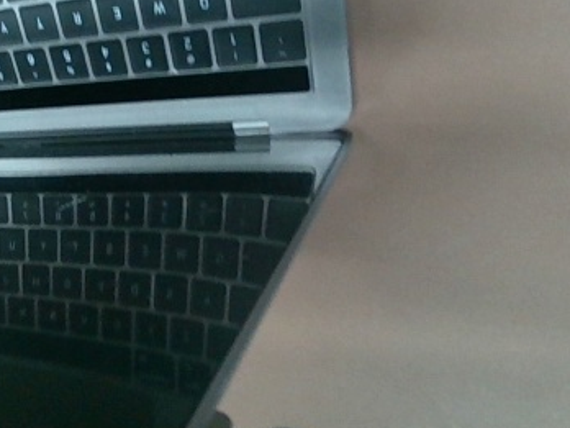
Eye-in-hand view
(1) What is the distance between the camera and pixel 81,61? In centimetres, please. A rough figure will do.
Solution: About 26 centimetres.
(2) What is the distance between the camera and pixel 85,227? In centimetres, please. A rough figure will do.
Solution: About 20 centimetres.
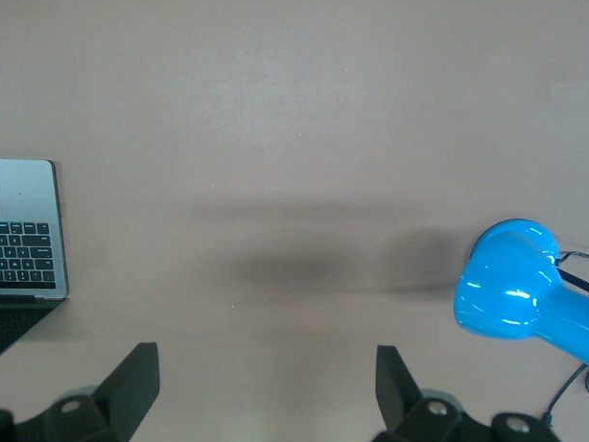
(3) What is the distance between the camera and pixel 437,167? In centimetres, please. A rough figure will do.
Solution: About 55 centimetres.
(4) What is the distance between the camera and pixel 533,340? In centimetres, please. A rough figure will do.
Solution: About 62 centimetres.
